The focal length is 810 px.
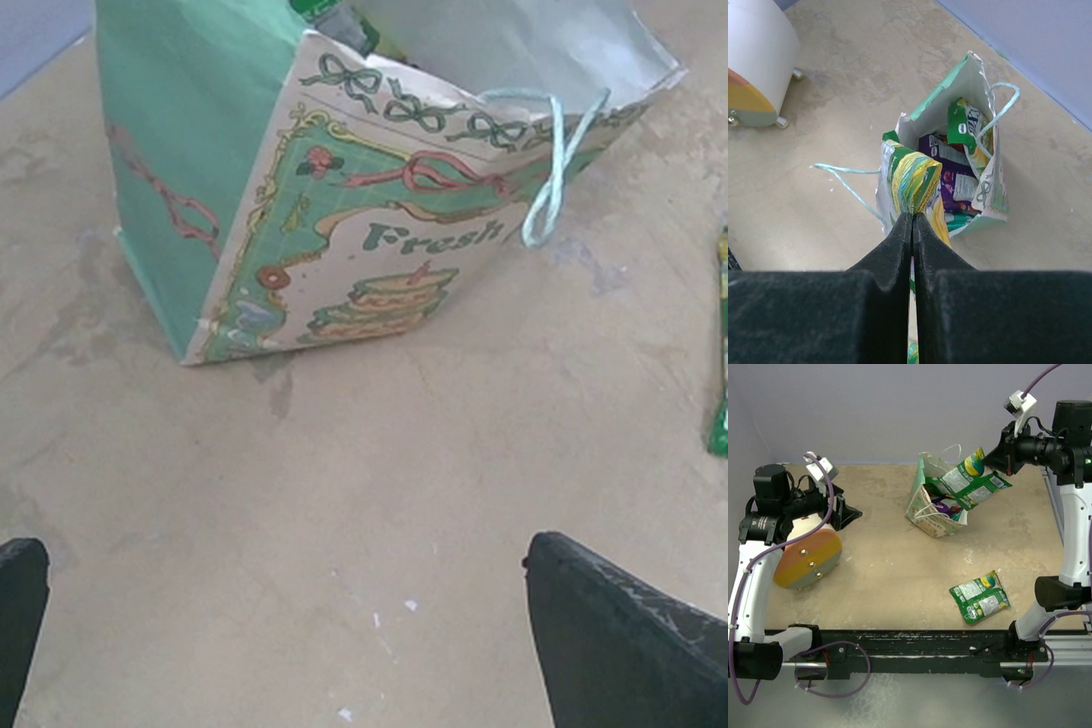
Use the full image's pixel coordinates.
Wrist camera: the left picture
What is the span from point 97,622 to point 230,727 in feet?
0.316

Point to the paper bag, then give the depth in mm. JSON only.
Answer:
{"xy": [340, 226], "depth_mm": 402}

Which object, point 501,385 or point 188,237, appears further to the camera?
point 501,385

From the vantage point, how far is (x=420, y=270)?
44.9cm

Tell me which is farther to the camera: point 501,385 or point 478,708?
point 501,385

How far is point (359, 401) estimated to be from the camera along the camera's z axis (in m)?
0.525

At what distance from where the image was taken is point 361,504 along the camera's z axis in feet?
1.615

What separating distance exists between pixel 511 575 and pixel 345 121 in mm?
278

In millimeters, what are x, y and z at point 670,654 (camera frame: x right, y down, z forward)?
(34, 32, 89)

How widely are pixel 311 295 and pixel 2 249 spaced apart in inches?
9.91

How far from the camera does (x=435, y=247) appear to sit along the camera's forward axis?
0.431 meters

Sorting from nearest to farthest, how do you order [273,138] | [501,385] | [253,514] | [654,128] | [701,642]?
[701,642], [273,138], [253,514], [501,385], [654,128]

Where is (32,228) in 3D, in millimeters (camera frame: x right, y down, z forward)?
(-235, -96, 571)

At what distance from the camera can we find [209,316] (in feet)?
1.566

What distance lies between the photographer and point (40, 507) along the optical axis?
1.560 ft

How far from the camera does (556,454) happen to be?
51.7 cm

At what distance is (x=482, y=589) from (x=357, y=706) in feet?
0.325

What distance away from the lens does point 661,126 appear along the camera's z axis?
2.162 ft
